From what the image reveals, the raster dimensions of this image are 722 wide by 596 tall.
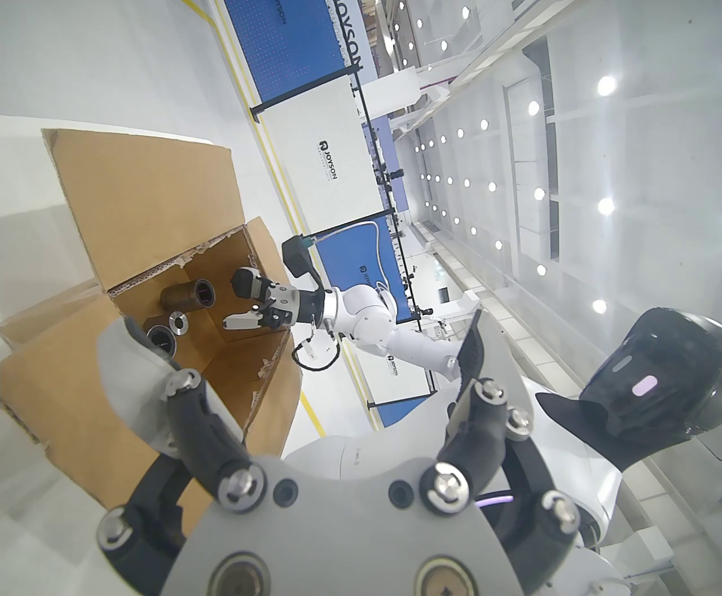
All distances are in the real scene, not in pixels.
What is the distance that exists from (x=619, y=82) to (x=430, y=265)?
4.866 m

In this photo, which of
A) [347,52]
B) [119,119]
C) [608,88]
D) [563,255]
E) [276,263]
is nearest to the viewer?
[276,263]

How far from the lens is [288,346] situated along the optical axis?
0.546m

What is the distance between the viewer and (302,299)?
1.458 ft

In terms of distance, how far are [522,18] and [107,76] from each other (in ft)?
18.392

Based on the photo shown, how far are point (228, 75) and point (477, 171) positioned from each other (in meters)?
6.234

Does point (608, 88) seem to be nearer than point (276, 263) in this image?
No

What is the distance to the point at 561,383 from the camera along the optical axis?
4949mm

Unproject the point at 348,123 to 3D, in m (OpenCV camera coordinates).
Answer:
(0.040, -1.781, 2.632)

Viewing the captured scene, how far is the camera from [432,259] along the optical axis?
748.9 centimetres

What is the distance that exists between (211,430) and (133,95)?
1.878 meters

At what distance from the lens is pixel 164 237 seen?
0.271m

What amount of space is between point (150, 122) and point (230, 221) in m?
1.471

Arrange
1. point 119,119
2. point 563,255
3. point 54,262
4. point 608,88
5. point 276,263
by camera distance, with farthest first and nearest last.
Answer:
point 563,255, point 608,88, point 119,119, point 276,263, point 54,262

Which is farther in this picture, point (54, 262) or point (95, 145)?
point (54, 262)

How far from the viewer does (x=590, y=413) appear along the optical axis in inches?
17.03

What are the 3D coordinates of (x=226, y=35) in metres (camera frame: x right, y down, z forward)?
(-1.108, -2.499, 2.347)

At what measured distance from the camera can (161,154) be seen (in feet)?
0.857

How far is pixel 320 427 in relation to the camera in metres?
2.536

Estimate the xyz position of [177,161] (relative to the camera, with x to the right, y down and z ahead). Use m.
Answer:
(-0.184, -0.156, 0.289)

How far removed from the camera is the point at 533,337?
5924 millimetres

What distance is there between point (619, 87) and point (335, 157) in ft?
13.449

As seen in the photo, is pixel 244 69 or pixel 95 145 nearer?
pixel 95 145
